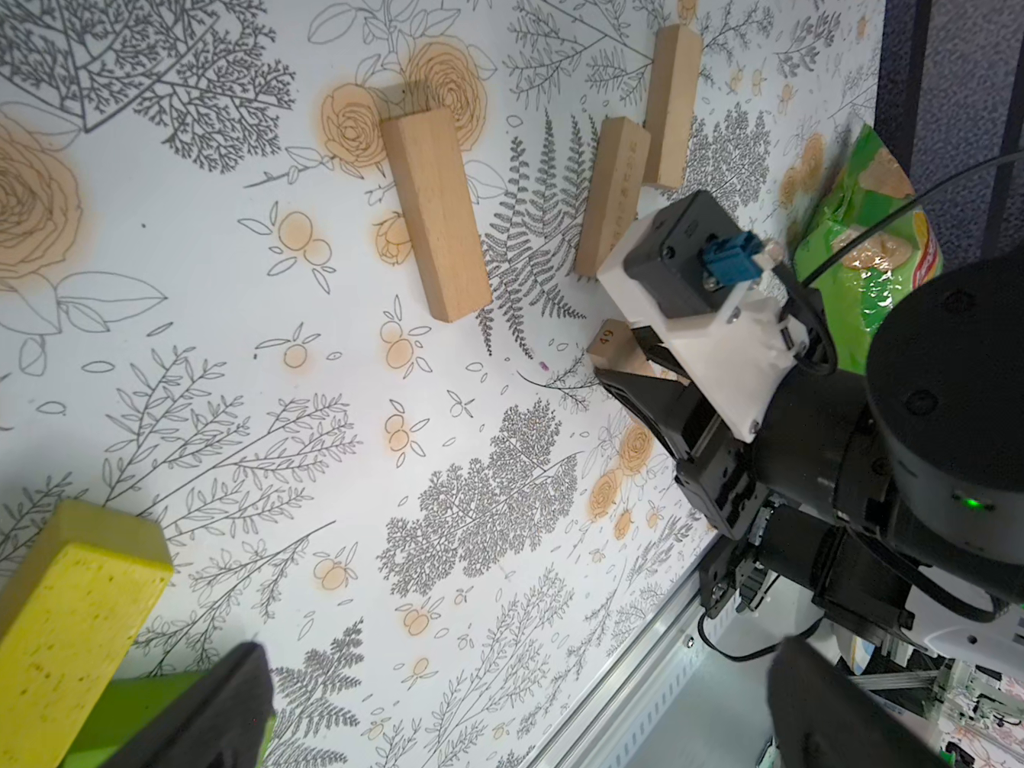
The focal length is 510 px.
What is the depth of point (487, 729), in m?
0.312
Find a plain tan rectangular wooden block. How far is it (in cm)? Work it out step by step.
Location: (420, 138)
Opposite edges: (406, 224), (472, 207)
Size in pixels = sqrt((472 - 406)**2 + (224 - 207)**2) = 68 px
Physical size ~ 2.7 cm
Distance from the camera = focal length * physical size / size in pixels = 510 * 2.7 / 68 = 20.2 cm
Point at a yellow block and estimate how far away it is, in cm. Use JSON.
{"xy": [33, 669], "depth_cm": 13.5}
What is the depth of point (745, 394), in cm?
20.8
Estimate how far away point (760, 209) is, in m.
0.392
